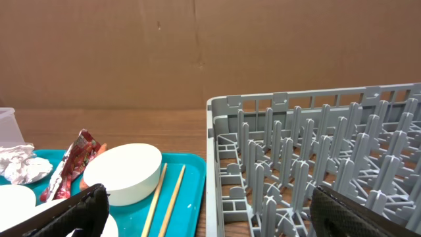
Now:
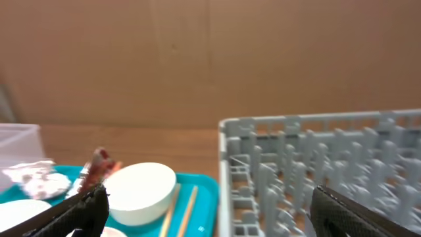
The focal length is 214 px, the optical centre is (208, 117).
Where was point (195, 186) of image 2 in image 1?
[182, 165]
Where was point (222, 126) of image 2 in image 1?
[209, 104]
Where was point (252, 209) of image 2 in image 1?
[240, 185]
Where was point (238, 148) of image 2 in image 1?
[226, 126]
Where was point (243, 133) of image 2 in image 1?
[230, 112]
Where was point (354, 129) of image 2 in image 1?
[341, 104]
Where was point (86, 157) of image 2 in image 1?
[69, 141]
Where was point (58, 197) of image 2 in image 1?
[40, 181]
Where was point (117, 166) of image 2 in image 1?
[102, 148]
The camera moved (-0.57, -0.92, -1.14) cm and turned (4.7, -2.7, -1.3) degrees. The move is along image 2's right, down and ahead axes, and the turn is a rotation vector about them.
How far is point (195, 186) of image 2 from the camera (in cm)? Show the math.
In image 1: (182, 165)
Lens distortion: small
Without the rotation = (182, 165) rotated by (-4.7, 2.7, 1.3) degrees = (190, 183)
Parallax in x = 190 − 195 = -5 px, too small to triangulate
Depth ≈ 40.3 cm
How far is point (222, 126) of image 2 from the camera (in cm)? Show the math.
In image 1: (209, 104)
Lens distortion: small
Without the rotation = (209, 104) rotated by (-4.7, 2.7, 1.3) degrees = (219, 122)
Parallax in y = 122 − 126 = -4 px, too small to triangulate
Depth ≈ 42.4 cm
